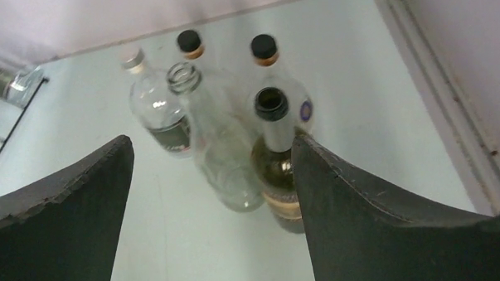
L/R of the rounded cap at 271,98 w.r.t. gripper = right
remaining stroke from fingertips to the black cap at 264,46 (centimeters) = 19.9
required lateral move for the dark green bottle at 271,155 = right
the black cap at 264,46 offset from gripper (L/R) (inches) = 2.2 right
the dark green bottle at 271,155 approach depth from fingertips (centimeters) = 10.1
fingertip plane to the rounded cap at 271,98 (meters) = 0.106
